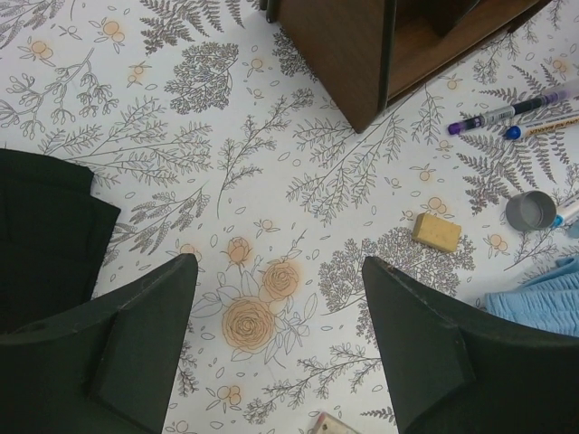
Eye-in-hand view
| camera depth of the spot at pixel (53, 147) | 10.6 inches |
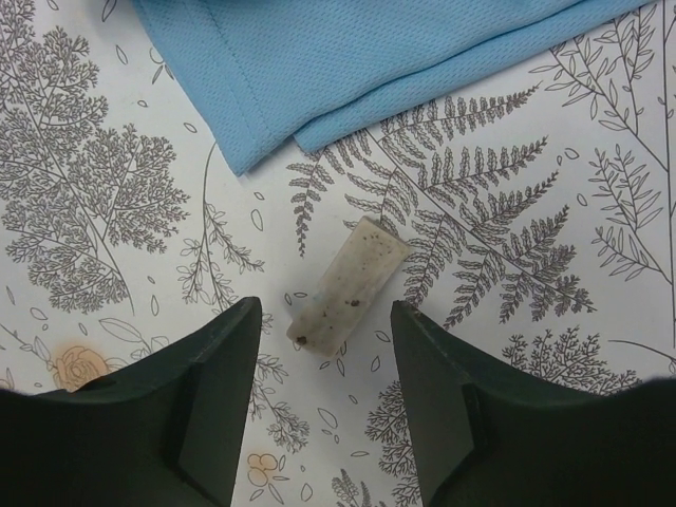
| camera depth of the spot at pixel (563, 223) | 5.8 inches |
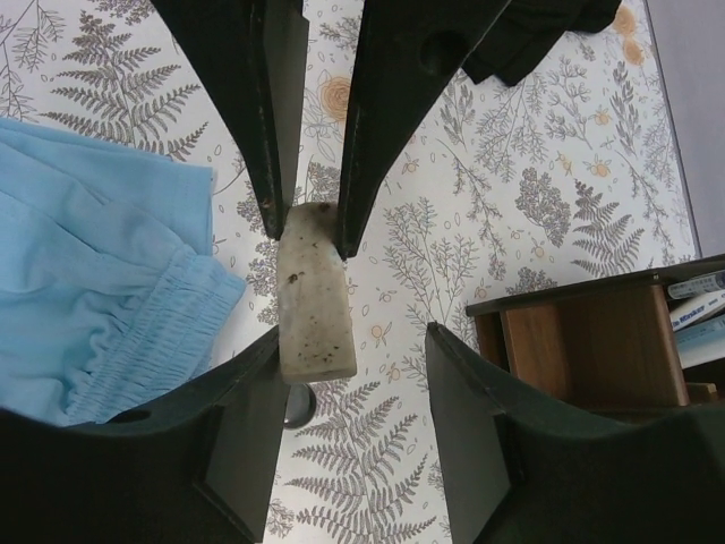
| camera depth of the spot at pixel (50, 319) | 9.5 inches |
